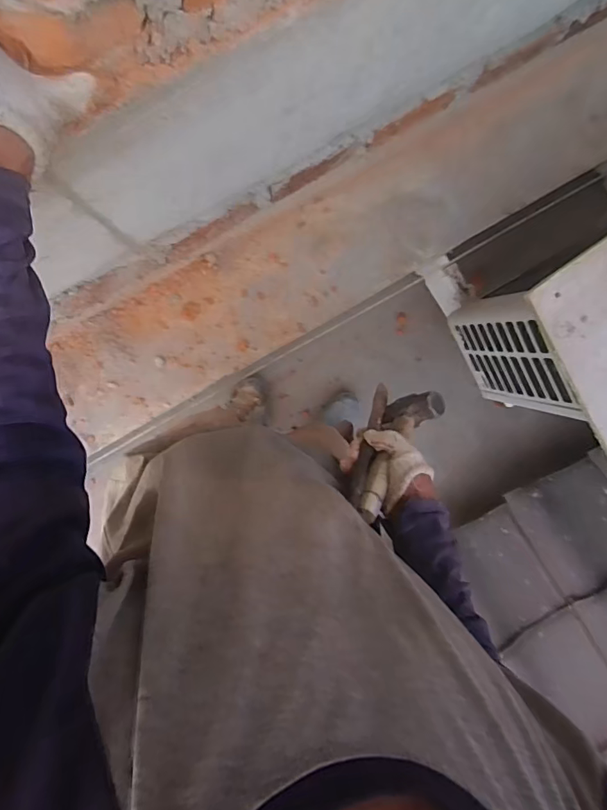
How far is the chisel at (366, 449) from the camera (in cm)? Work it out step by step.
Opposite edges: (385, 386), (351, 504)
True span ≈ 17.2 cm
Apparent span = sqrt((385 - 351)^2 + (504 - 386)^2) = 123 px
Focal length ≈ 480 px
Depth = focal length * true span / apparent span = 480 * 17.2 / 123 = 67.1 cm
